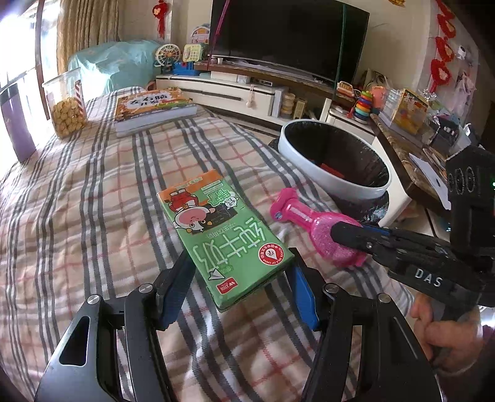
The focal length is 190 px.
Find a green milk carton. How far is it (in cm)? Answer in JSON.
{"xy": [236, 253], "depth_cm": 9.4}
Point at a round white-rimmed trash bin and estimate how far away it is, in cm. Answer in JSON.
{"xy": [308, 143], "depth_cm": 34.6}
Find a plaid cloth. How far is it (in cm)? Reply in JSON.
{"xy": [85, 225], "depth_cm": 15.3}
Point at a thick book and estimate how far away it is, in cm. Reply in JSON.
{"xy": [141, 110], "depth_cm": 29.1}
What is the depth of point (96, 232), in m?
0.152
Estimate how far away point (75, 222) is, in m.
0.151
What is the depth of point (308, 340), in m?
0.113
